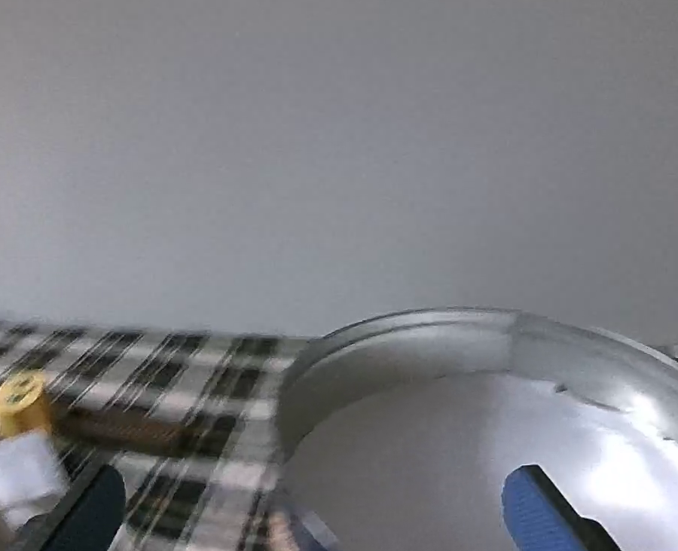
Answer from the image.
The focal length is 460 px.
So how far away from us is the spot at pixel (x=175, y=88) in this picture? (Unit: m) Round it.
0.37 metres
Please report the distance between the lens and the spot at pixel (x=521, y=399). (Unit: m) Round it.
0.31 metres
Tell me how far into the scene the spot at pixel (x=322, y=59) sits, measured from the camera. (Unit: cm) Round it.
36 centimetres
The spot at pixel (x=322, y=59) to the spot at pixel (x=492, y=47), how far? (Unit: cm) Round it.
14 centimetres
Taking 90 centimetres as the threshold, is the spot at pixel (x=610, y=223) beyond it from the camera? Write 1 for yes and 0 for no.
0
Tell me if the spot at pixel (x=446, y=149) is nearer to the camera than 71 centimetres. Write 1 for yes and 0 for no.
1
